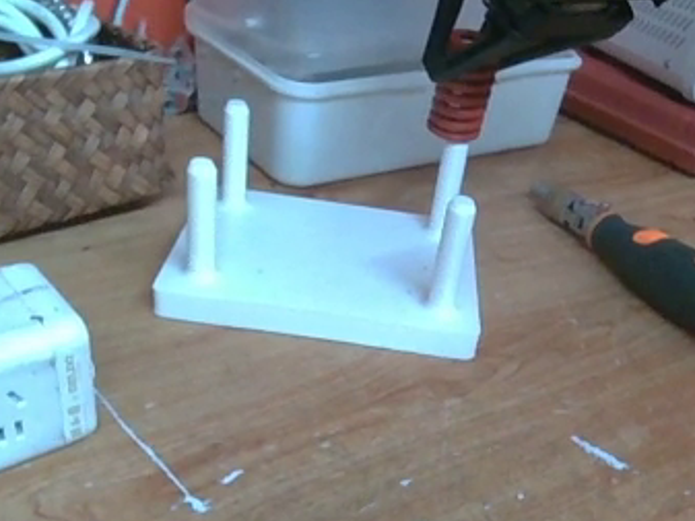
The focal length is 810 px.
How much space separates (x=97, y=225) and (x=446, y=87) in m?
0.21

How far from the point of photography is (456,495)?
1.022ft

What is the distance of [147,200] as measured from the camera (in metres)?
0.49

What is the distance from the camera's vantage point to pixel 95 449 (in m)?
0.31

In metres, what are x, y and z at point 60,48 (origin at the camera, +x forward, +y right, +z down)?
(0.431, -0.148, -0.109)

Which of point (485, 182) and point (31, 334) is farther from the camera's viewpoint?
point (485, 182)

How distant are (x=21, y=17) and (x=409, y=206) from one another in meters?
0.25

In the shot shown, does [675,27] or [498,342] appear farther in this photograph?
[675,27]

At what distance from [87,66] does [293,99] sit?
0.12 m

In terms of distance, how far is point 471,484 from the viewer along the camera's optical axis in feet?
1.04

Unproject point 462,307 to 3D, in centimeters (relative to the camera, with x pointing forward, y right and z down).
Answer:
(40.2, 5.8, 2.4)

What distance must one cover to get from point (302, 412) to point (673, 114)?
443 mm

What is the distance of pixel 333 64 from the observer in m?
0.49

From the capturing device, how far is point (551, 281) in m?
0.47

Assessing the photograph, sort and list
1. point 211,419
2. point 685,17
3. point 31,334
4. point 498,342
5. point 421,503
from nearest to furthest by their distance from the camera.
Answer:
point 31,334
point 421,503
point 211,419
point 498,342
point 685,17

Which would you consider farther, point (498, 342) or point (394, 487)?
point (498, 342)

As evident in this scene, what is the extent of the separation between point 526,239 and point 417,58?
136 millimetres

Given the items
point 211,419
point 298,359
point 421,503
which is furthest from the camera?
point 298,359

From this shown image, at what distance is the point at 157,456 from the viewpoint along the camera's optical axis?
1.029ft

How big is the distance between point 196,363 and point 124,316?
51 mm

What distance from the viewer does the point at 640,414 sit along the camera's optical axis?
368 millimetres

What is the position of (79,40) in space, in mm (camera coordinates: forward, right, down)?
(444, -142, -116)

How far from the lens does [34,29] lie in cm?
45.5
